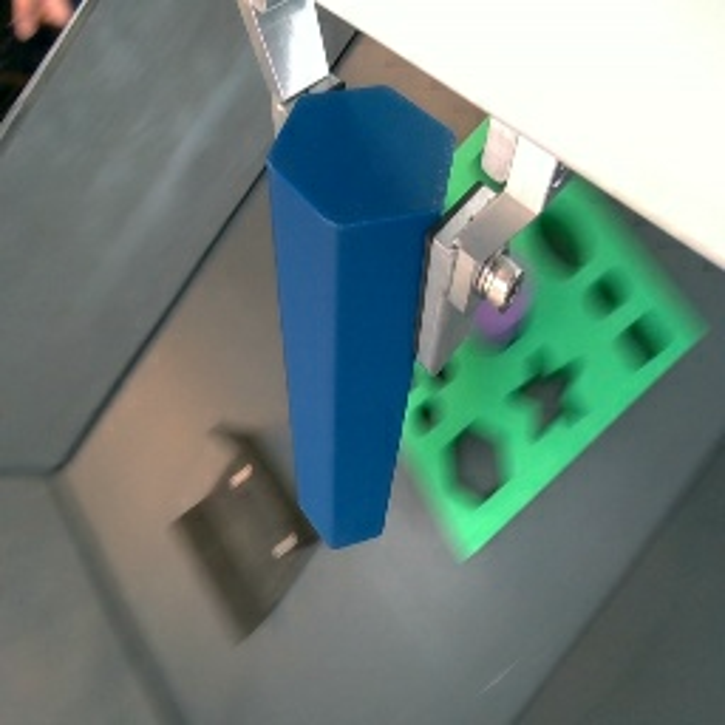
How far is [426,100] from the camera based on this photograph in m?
0.493

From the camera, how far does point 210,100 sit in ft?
1.646

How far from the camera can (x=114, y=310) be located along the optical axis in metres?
0.526

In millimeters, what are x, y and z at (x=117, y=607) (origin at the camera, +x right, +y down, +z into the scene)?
(-276, 214, 510)

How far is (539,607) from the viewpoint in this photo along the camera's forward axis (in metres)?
0.393

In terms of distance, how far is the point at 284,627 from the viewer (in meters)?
0.454

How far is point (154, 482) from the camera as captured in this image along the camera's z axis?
520mm

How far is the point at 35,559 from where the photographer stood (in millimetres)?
505

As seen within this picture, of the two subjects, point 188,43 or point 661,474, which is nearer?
point 661,474

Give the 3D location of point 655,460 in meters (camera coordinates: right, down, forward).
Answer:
(0.265, 0.065, 0.385)

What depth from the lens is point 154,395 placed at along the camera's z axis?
1.763 ft

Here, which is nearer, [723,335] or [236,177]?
[723,335]

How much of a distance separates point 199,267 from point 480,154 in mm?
341

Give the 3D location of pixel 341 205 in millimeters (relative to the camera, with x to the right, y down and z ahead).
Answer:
(-3, -30, 111)

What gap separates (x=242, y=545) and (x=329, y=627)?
113mm

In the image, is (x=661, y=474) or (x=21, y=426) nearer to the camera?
(x=661, y=474)

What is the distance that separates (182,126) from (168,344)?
193 millimetres

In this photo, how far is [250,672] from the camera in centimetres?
45.7

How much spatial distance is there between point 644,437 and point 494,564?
15.9 centimetres

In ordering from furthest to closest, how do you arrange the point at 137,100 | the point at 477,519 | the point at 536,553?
the point at 137,100, the point at 536,553, the point at 477,519

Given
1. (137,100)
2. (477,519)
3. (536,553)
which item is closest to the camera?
(477,519)

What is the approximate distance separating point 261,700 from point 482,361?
0.339 m
